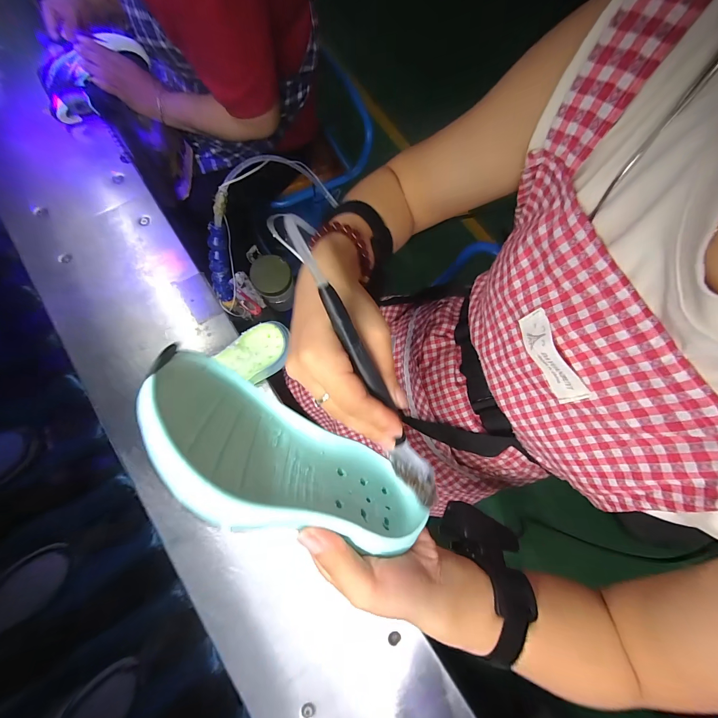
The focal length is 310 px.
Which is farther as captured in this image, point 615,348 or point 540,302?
point 540,302

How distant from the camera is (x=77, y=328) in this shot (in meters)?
0.499

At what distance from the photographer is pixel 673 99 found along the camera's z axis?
144mm

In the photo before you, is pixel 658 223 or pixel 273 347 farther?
pixel 273 347

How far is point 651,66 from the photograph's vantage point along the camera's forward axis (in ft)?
0.468

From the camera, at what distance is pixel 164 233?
0.565 meters

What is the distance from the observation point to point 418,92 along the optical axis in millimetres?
1378

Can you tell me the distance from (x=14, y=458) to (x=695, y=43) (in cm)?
80.2

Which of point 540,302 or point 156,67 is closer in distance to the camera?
point 540,302

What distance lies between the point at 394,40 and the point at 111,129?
3.305ft

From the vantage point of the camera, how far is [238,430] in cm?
19.8

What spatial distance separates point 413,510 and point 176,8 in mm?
655

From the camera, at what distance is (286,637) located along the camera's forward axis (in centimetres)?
43.2

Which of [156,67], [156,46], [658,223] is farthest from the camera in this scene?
[156,67]

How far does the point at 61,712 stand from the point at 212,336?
1.730 feet

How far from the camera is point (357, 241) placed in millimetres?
242

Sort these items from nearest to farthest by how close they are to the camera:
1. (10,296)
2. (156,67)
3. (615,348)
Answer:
(615,348) → (10,296) → (156,67)

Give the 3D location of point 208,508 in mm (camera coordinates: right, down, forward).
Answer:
(-75, 74, 155)

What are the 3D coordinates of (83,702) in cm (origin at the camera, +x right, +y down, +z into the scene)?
(-36.3, 45.2, 41.0)

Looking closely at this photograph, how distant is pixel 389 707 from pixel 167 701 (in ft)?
1.059

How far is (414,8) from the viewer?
3.140ft

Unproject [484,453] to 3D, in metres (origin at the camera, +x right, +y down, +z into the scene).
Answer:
(0.138, 0.104, 0.343)

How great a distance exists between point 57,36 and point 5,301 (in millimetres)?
521
